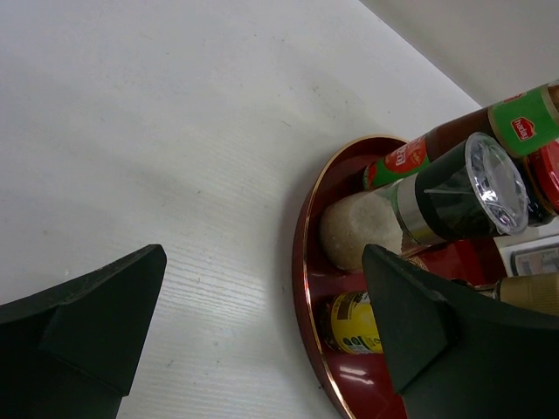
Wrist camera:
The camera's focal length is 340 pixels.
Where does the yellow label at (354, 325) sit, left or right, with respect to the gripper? right
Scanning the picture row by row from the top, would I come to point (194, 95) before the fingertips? yes
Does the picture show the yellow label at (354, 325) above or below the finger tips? below
